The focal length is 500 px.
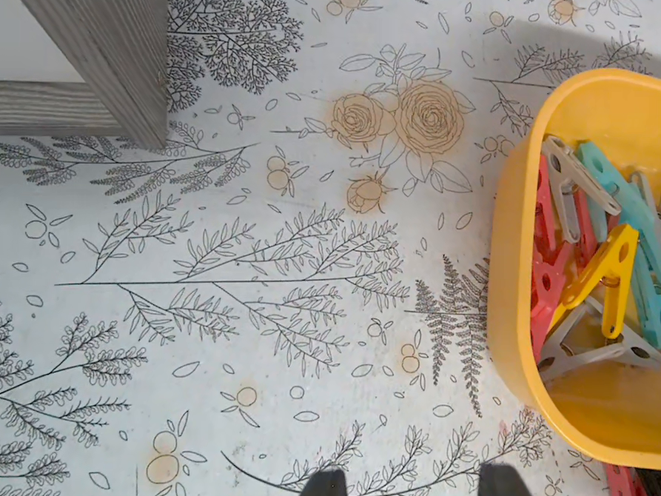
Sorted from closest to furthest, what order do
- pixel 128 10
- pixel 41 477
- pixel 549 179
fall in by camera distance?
pixel 128 10 → pixel 41 477 → pixel 549 179

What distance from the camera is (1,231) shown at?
0.240 m

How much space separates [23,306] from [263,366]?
104 mm

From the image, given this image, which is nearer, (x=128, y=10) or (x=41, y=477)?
(x=128, y=10)

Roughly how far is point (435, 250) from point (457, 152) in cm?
5.4

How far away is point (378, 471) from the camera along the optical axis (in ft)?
0.801

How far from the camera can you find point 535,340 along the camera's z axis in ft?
0.745

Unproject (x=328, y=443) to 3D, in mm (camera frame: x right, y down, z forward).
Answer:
(1, 84, 244)

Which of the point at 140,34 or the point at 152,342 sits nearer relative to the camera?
the point at 140,34

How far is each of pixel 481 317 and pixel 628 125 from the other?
0.125 meters

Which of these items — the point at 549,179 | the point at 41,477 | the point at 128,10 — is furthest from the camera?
the point at 549,179

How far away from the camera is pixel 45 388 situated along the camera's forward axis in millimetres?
235

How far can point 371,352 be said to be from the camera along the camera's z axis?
0.823ft

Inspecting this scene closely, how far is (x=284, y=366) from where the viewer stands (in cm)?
24.6

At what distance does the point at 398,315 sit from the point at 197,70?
0.154m

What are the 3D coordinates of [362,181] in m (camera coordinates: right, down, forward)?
(0.019, -0.033, 0.260)

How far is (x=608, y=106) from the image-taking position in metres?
0.233

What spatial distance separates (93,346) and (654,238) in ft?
0.927

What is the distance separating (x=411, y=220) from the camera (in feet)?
0.854

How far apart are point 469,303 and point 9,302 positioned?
210mm

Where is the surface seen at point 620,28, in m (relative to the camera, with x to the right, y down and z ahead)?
(0.189, -0.133, 0.290)

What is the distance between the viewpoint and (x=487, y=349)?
0.256 meters
